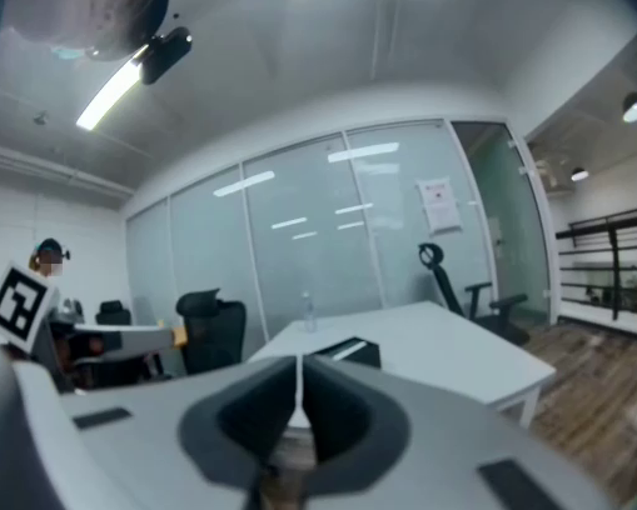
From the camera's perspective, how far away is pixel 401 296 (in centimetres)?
150.8

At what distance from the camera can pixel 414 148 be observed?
1587 millimetres

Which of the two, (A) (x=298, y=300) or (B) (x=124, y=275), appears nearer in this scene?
(A) (x=298, y=300)

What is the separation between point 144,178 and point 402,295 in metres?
3.801

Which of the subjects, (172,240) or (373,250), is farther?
(172,240)

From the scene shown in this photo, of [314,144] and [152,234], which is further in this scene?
[152,234]

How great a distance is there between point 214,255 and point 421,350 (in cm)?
193.2

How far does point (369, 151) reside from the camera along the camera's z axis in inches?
64.91

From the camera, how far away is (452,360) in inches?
18.63

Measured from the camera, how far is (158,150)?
84.06 inches

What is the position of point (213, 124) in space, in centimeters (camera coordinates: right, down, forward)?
(-131.8, -173.8, 197.6)

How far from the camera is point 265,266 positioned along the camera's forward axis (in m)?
1.709

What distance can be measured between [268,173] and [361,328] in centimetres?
164.4

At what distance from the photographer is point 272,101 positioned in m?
1.867

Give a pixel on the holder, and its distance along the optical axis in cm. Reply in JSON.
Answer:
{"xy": [349, 351], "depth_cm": 52.5}

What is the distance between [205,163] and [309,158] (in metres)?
1.304

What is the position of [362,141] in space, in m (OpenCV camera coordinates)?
(0.432, -1.083, 1.668)

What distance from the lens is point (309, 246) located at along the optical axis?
5.448 feet
